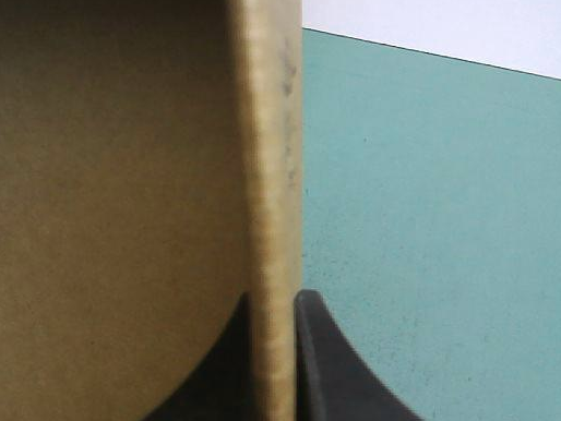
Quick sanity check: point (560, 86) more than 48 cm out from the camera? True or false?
true

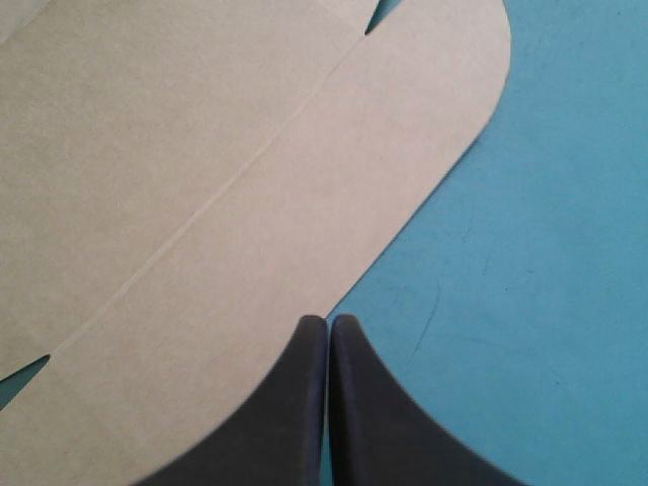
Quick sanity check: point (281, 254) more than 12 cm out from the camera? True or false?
true

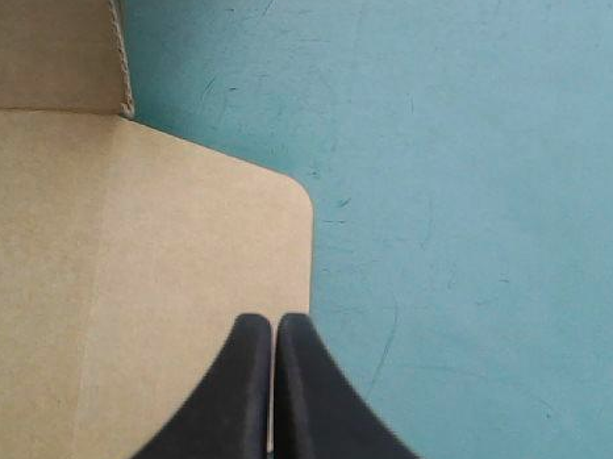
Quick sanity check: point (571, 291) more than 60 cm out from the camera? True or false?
false

